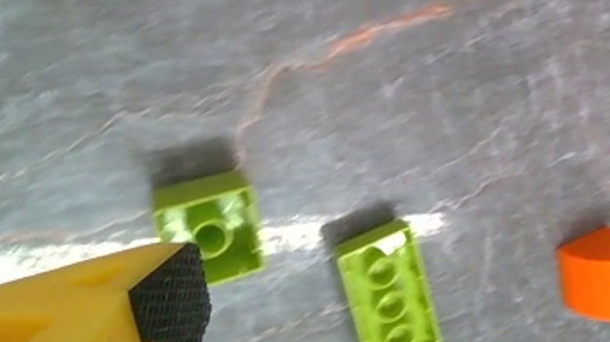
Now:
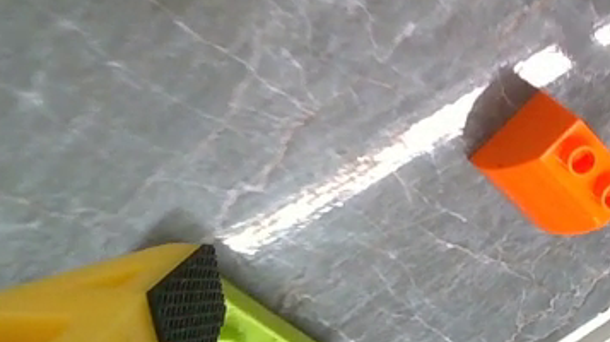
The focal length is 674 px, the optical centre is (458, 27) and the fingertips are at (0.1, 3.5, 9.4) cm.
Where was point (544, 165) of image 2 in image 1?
out of view
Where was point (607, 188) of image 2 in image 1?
out of view
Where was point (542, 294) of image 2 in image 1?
out of view
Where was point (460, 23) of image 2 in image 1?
[592, 165]
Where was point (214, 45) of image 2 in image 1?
[484, 112]
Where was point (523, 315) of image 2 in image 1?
out of view
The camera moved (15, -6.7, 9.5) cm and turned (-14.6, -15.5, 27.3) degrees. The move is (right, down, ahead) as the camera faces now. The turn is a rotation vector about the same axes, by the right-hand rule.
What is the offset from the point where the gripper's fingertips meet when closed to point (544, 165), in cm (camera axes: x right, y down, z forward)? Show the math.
Same point in image 1: out of view, so can't triangulate
Estimated depth ≈ 18.4 cm
Right of the camera = (x − centre x) × depth / focal length = (544 − 458) × 18.4 / 674 = 2.3 cm
Down from the camera = (y − centre y) × depth / focal length = (165 − 27) × 18.4 / 674 = 3.8 cm
From the fingertips = (right, down, depth) − fingertips = (2.3, 3.8, 18.4) − (0.1, 3.5, 9.4) = (2.2, 0.3, 9.0) cm
Between the fingers? no
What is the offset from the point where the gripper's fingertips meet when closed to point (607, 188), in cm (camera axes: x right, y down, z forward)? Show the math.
Same point in image 1: out of view, so can't triangulate
Estimated depth ≈ 18.6 cm
Right of the camera = (x − centre x) × depth / focal length = (607 − 458) × 18.6 / 674 = 4.1 cm
Down from the camera = (y − centre y) × depth / focal length = (188 − 27) × 18.6 / 674 = 4.4 cm
From the fingertips = (right, down, depth) − fingertips = (4.1, 4.4, 18.6) − (0.1, 3.5, 9.4) = (4.0, 0.9, 9.2) cm
Between the fingers? no
